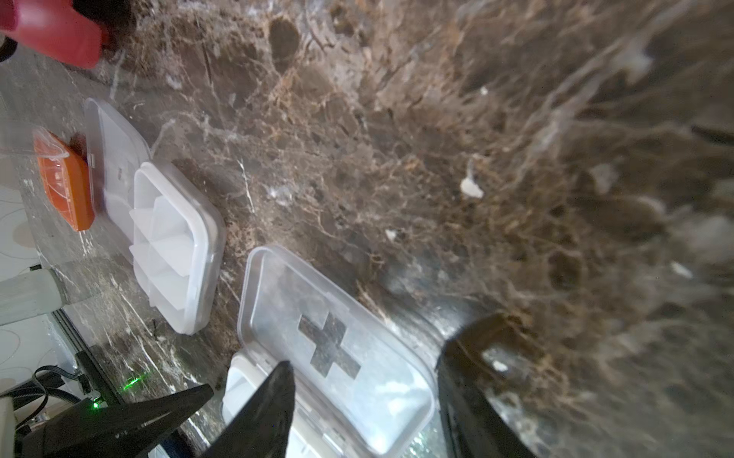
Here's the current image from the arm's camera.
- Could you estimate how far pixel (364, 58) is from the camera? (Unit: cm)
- about 8.4 cm
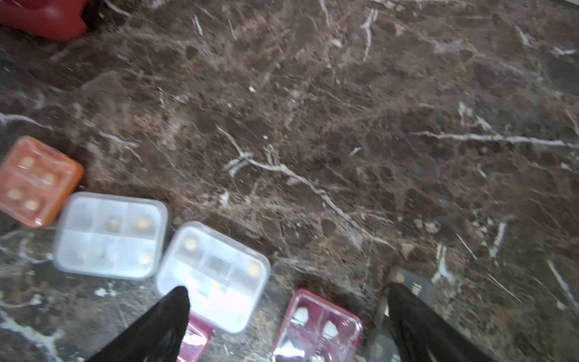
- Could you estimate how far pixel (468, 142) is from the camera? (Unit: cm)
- about 23.4 cm
